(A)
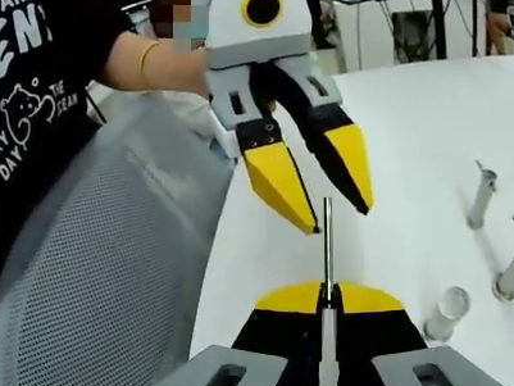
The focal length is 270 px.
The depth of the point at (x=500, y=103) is 27.2cm.
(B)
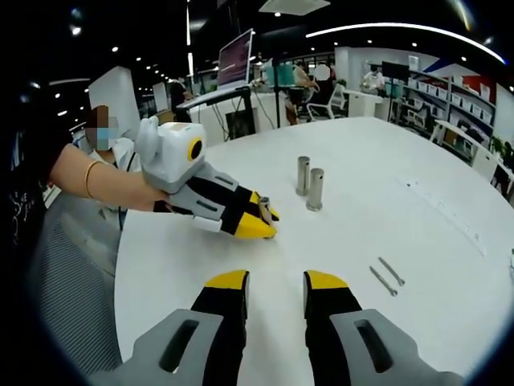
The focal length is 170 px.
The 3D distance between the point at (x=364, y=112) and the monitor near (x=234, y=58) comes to 304.6cm.
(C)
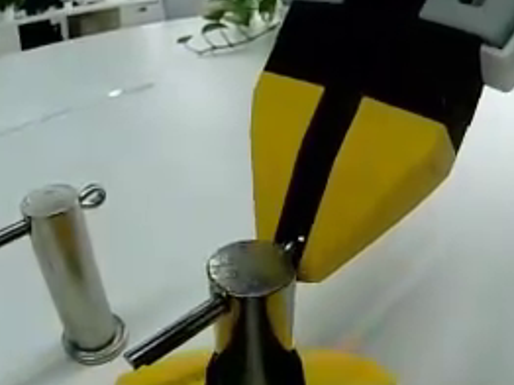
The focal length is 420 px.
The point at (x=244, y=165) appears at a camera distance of 28.0cm.
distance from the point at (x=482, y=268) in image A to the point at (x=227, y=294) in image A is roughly 22.6cm
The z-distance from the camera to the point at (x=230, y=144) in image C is 31.2cm.
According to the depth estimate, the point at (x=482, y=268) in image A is 15.8cm from the camera.
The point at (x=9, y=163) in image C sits 28.6cm from the camera.
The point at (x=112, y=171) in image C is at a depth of 27.2cm.
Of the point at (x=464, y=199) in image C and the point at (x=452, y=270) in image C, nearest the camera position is the point at (x=452, y=270) in image C.
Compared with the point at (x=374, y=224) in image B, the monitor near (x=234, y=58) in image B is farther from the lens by 30.7cm.
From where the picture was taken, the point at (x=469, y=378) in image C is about 12.6cm away.
